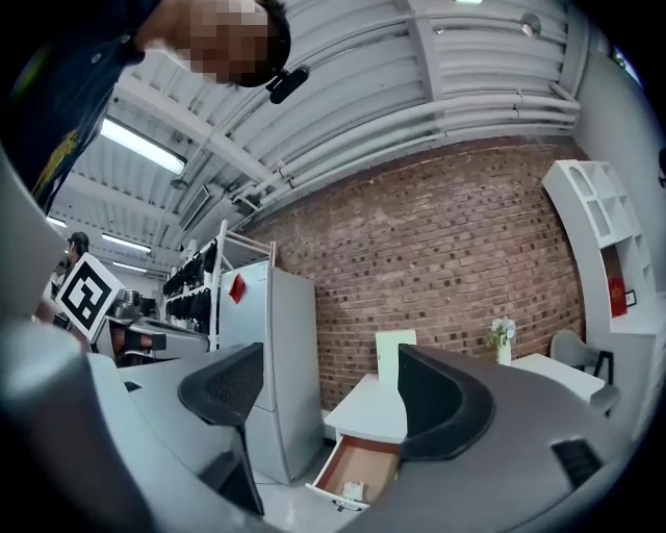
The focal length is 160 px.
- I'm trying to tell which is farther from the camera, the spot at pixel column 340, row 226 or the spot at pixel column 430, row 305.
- The spot at pixel column 340, row 226
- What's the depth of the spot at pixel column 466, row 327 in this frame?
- 777 mm
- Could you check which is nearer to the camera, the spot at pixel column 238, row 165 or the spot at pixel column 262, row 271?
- The spot at pixel column 262, row 271
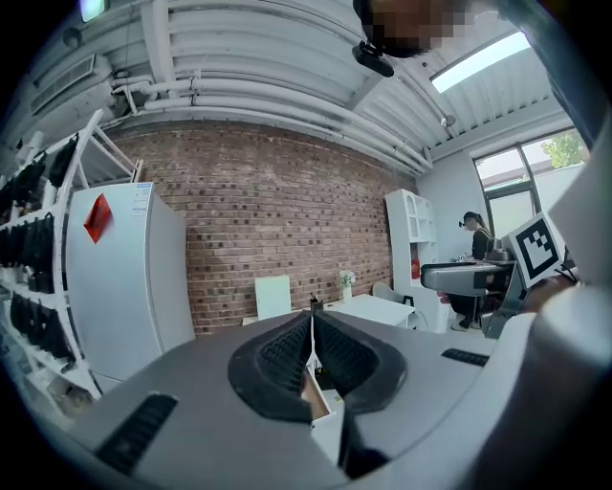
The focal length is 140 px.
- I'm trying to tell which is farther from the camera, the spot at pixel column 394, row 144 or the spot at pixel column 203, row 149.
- The spot at pixel column 394, row 144
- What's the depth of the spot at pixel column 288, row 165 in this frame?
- 1254 mm
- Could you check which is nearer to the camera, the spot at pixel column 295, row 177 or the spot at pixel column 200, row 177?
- The spot at pixel column 200, row 177
